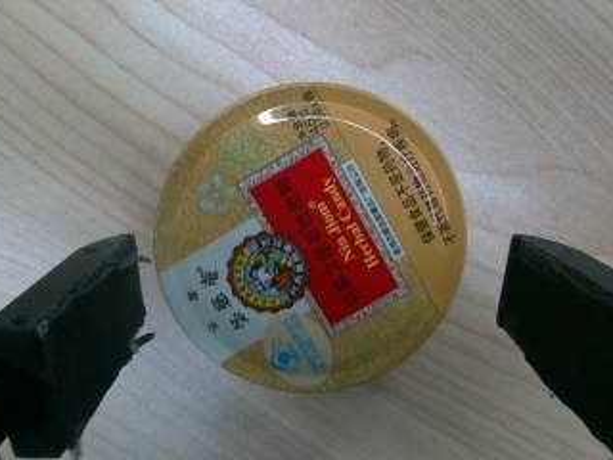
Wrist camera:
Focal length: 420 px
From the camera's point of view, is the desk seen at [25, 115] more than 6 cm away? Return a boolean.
True
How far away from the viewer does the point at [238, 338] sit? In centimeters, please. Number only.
9.2
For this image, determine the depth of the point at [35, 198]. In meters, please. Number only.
0.105
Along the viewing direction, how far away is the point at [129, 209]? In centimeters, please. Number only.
10.8
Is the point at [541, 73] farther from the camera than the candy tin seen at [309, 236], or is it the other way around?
point at [541, 73]
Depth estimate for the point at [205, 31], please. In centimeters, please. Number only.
10.4
